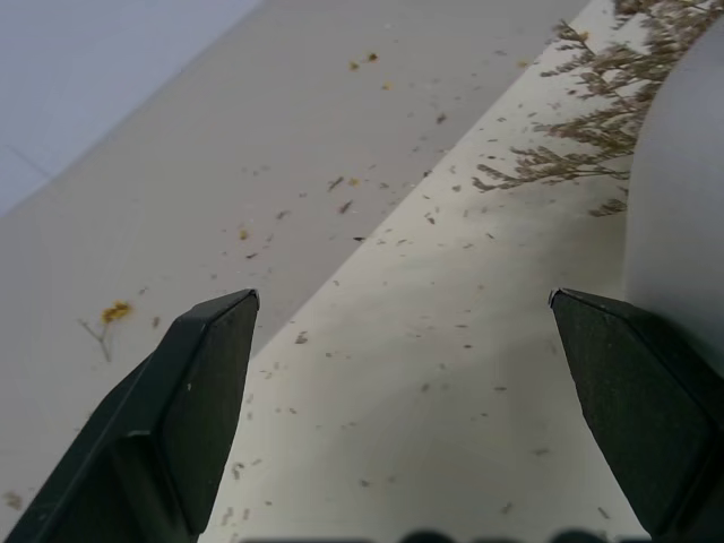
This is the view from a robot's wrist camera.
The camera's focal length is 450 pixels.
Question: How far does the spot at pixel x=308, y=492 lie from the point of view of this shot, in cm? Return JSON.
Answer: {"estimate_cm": 16}

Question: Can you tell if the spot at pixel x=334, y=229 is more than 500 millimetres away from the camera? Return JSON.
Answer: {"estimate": false}

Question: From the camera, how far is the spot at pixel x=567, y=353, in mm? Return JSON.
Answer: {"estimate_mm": 95}

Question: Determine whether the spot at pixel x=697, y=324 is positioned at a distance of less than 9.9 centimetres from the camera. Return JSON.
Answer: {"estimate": true}

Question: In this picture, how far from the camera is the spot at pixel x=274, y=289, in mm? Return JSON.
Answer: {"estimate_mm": 222}

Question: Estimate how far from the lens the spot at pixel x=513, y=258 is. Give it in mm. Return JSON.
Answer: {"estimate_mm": 180}

